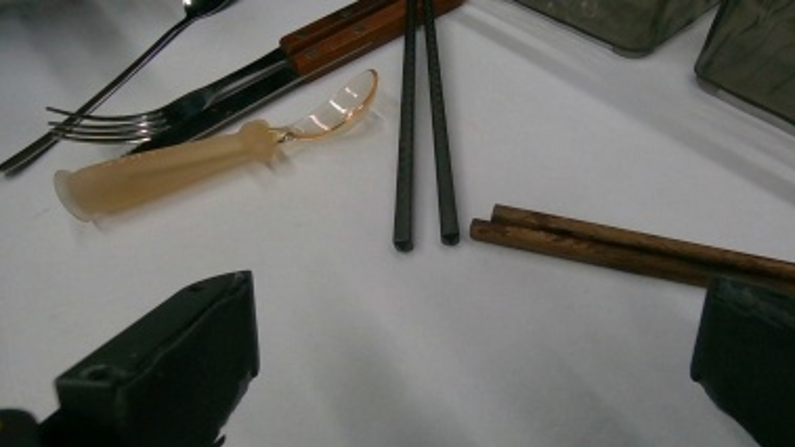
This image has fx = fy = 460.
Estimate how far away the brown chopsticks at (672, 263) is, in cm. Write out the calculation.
Real size ~ 1.2 cm
Endpoints: (669, 280), (677, 240)
Size in pixels = sqrt((677 - 669)**2 + (280 - 240)**2) = 41 px
Distance = focal length * real size / size in pixels = 460 * 1.2 / 41 = 13.5 cm
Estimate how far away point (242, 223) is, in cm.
16.9
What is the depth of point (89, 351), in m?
0.145
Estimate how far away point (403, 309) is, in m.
0.140
